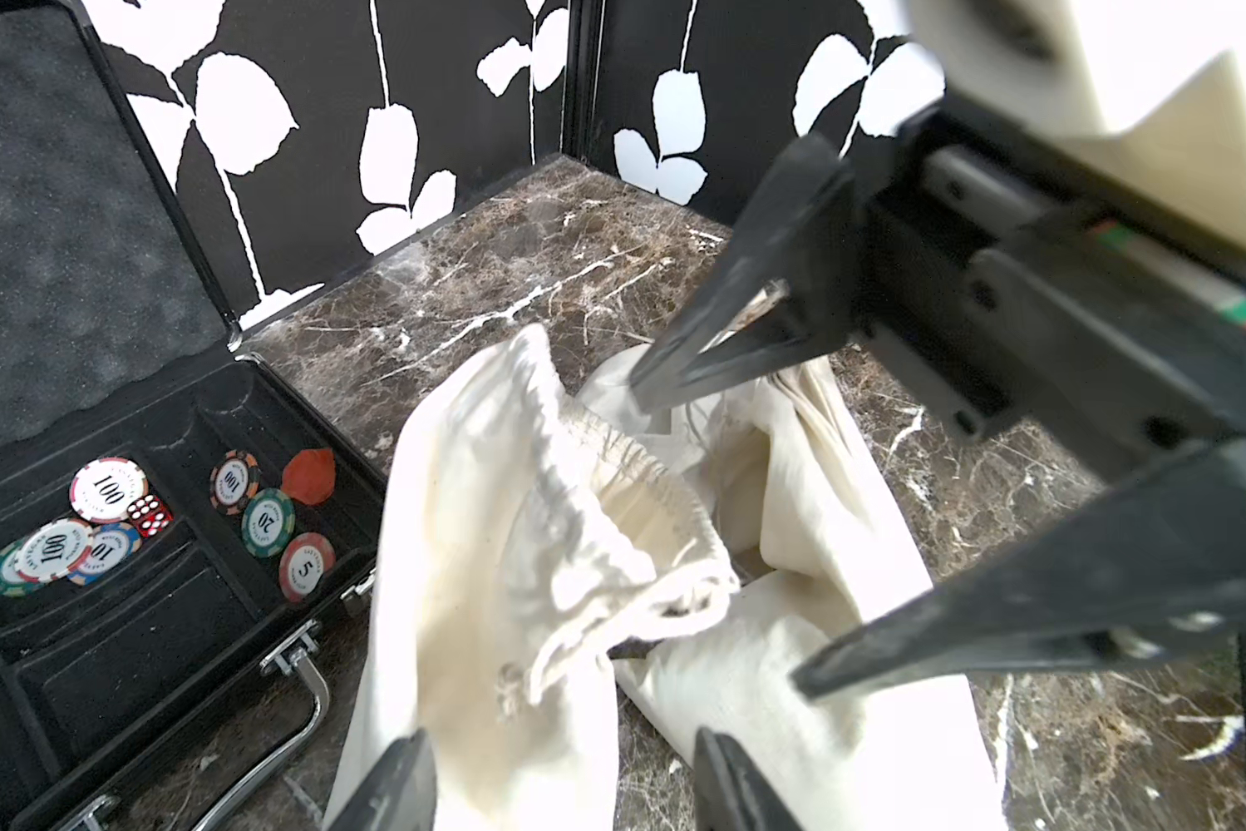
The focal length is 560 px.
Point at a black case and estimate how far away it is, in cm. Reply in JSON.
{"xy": [7, 325], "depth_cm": 32.0}
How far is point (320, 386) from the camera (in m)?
0.451
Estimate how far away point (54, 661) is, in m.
0.296
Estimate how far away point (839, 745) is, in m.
0.215
